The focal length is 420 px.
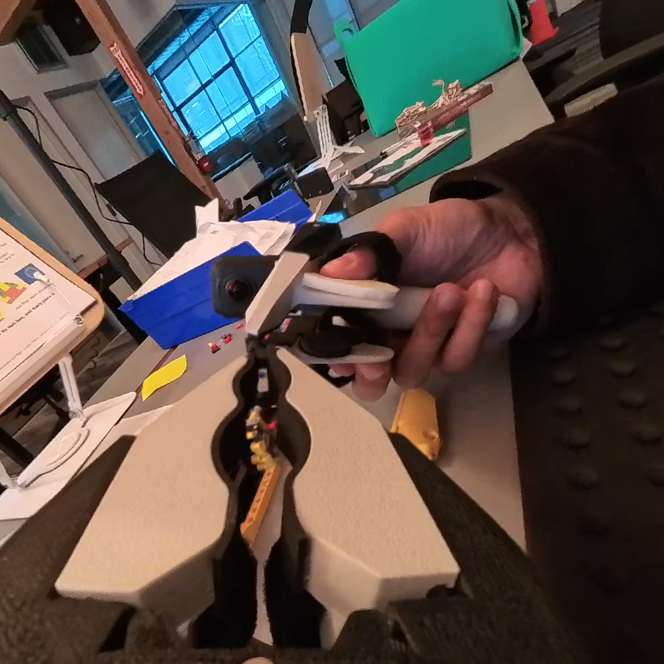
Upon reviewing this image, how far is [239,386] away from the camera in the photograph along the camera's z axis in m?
0.111

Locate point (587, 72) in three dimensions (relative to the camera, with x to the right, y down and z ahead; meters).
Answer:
(0.429, -0.437, 0.894)

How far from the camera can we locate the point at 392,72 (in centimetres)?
132.3

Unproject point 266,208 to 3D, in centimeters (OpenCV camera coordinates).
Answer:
(-12.0, -20.2, 74.3)

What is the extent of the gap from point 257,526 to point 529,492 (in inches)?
6.36

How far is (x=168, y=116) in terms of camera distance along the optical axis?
13.822ft

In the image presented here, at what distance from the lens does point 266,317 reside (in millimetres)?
164

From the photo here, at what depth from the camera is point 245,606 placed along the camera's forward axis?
212mm

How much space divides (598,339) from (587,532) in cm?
11.9

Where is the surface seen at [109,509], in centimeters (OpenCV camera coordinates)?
(-4.1, 3.3, 6.7)

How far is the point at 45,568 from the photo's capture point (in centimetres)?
5.5

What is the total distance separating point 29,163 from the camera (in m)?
4.090

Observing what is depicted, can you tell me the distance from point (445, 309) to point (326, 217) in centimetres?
71.0

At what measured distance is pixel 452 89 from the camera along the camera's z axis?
123.0 cm

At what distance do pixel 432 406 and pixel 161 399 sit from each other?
15.39 inches

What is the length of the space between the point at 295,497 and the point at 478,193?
0.887ft

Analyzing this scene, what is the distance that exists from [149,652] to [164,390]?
0.551 m

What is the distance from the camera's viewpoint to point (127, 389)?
62.7 centimetres
